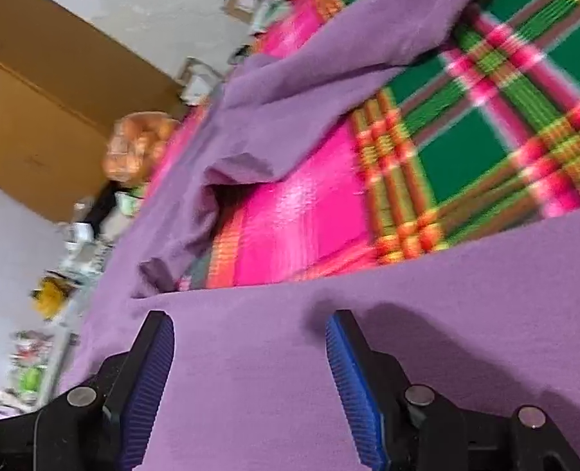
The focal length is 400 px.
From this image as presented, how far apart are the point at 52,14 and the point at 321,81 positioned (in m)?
1.807

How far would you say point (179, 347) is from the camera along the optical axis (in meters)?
0.217

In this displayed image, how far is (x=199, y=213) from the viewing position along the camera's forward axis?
0.890 ft

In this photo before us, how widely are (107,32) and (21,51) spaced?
0.497 metres

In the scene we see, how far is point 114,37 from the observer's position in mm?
1583

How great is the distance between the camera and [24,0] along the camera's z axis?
1251 mm

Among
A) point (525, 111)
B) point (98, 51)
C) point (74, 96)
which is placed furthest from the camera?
point (98, 51)

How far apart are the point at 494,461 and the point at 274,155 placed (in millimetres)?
232

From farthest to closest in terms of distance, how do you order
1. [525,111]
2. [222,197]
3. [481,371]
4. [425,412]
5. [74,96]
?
1. [74,96]
2. [222,197]
3. [525,111]
4. [481,371]
5. [425,412]

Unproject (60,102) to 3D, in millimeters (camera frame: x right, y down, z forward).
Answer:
(-863, -504, 1250)

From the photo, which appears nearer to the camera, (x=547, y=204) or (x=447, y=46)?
(x=547, y=204)

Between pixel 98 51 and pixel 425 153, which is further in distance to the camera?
pixel 98 51

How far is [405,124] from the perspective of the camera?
0.180 meters

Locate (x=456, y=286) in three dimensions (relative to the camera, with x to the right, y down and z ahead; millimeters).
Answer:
(52, 16, 114)

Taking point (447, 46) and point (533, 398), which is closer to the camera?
point (533, 398)

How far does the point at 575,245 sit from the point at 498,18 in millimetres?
131

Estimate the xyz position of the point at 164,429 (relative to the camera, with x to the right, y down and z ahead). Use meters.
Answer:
(-0.066, 0.108, 0.191)

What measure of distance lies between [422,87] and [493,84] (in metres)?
0.044

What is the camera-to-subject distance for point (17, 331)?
4.883 ft

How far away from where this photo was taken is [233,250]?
253 millimetres

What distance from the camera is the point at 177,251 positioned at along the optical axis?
28.6 cm

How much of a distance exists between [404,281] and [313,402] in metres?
0.054

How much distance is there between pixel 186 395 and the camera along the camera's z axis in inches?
7.48
